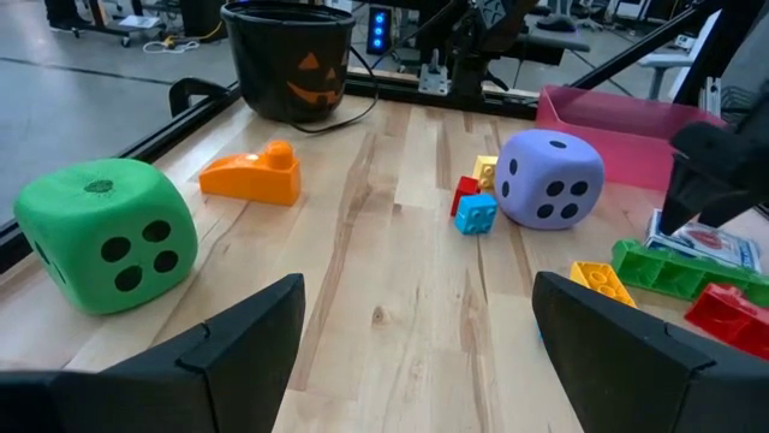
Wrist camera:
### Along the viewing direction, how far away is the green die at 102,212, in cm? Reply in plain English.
Estimated at 22.8cm.

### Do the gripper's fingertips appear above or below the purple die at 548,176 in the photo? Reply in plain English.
In the photo, the gripper's fingertips are below the purple die at 548,176.

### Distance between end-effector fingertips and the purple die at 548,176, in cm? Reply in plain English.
It measures 29.2cm.

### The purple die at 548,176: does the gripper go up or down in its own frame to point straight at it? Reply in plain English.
Go down.

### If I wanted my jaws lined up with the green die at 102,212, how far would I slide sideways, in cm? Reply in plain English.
I'd say 17.9cm to the left.

